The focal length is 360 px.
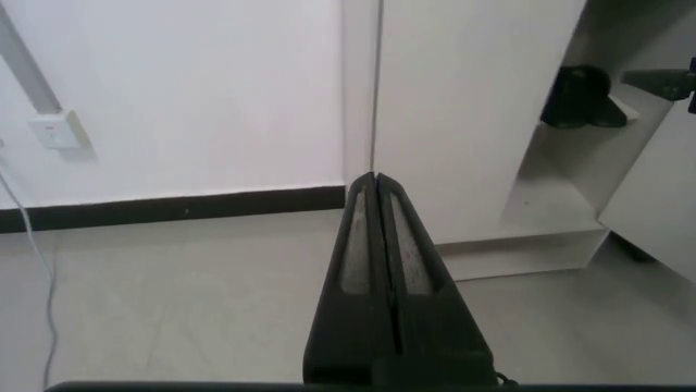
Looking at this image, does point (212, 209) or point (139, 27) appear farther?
point (212, 209)

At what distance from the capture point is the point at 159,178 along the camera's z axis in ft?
2.529

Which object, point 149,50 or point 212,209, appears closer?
point 149,50

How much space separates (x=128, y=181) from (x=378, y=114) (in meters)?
0.601

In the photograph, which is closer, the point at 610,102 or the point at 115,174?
the point at 610,102

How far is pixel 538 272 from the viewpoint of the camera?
77.6 cm

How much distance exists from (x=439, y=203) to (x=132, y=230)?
27.13 inches

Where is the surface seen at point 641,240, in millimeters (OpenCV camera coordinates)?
(529, 72, 625)

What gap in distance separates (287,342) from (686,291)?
854 millimetres

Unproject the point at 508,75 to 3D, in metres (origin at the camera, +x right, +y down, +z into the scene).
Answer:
(0.210, -0.160, 0.455)

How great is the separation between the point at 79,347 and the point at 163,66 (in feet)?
1.740

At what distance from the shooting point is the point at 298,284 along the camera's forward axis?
73.4 cm

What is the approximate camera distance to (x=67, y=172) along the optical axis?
0.735m

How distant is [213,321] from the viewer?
67.4cm

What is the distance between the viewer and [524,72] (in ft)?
1.493

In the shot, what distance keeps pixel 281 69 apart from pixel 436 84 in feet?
1.110

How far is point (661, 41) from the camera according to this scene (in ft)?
1.802

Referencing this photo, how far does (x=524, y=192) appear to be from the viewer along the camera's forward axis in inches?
29.20

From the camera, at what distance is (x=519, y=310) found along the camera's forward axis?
0.712 metres

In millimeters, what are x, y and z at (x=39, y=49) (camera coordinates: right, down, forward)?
(-519, -255, 599)

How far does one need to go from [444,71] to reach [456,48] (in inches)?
1.14
